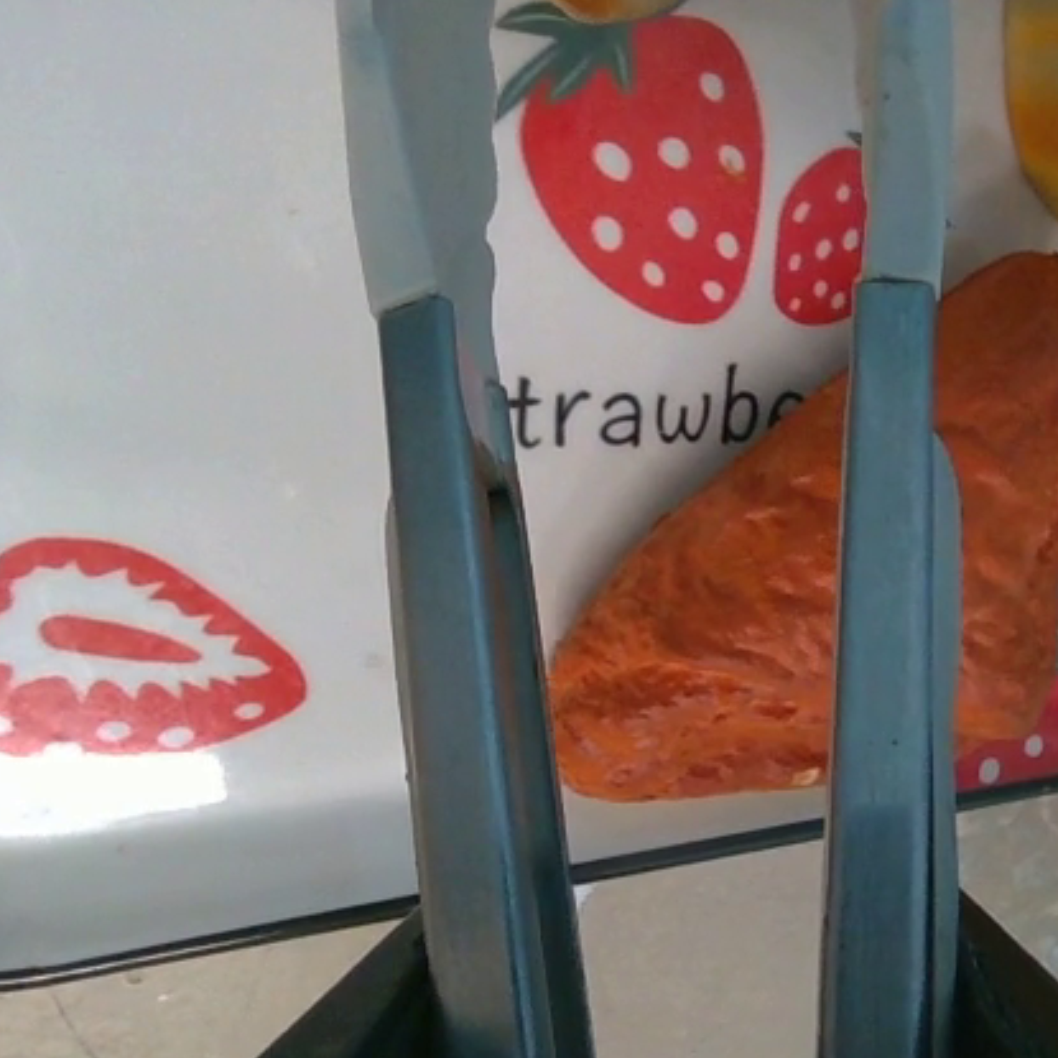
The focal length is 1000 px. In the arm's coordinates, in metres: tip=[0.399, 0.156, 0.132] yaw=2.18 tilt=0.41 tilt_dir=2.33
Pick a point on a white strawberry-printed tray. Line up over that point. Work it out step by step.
White strawberry-printed tray: pixel (131, 725)
Where the gripper would land: (693, 933)
Error right in the picture ≈ -0.064 m
Error up in the picture ≈ -0.029 m, after correcting for the viewing angle (in raw pixels, the point is above the landing spot)
Picture right, in the arm's axes = (cos(yaw), sin(yaw)) = (cos(2.18), sin(2.18)) = (-0.572, 0.820)
Picture up, in the arm's axes = (-sin(yaw), cos(yaw)) = (-0.820, -0.572)
Move = error right × picture right + error up × picture up = -0.064 × (-0.572, 0.820) + (-0.029) × (-0.820, -0.572) = (0.060, -0.036) m
New position = tip + move = (0.399, 0.156) + (0.060, -0.036) = (0.459, 0.120) m
Distance to move = √(0.060² + (-0.036)²) = 0.070 m
Already lined up (within 0.02 m)? 0.070 ≥ 0.02, so no
